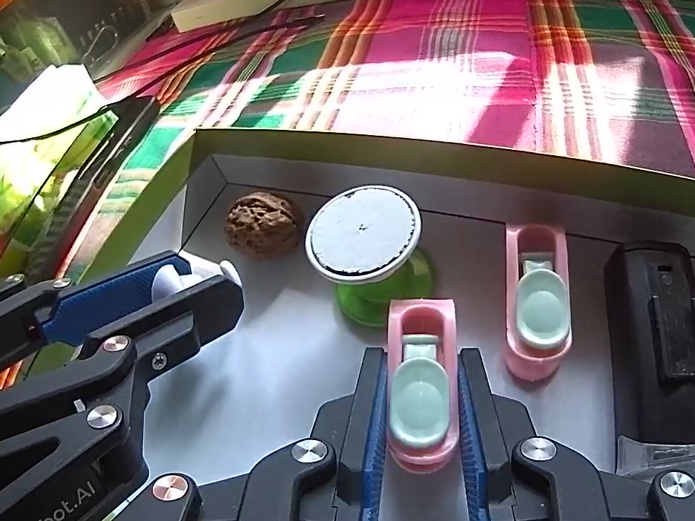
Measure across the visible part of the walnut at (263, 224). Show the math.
True size: about 2.4 cm
Edge pixels: (263, 191), (263, 257)
Size in the image = 257 - 191 = 66 px
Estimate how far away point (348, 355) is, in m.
0.141
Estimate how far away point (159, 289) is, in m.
0.131
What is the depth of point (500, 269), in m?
0.148
